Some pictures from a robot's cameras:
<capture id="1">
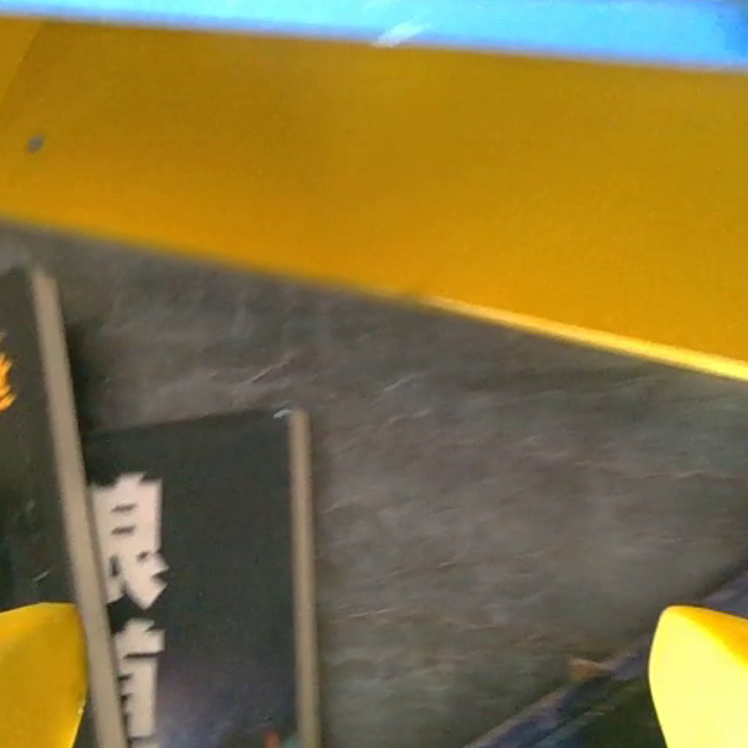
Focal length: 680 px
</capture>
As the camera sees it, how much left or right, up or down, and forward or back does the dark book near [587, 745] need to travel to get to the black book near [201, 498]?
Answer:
Left 4.4 inches; up 2.1 inches; forward 2.2 inches
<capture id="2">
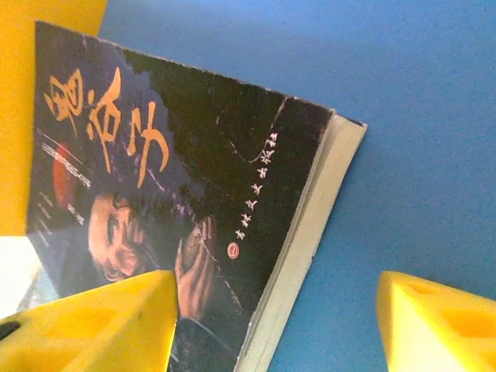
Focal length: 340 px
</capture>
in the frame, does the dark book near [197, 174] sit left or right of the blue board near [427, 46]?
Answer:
Left
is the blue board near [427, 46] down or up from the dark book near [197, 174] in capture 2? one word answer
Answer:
Up
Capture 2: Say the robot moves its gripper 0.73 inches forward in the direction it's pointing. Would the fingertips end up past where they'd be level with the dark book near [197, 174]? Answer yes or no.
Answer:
No
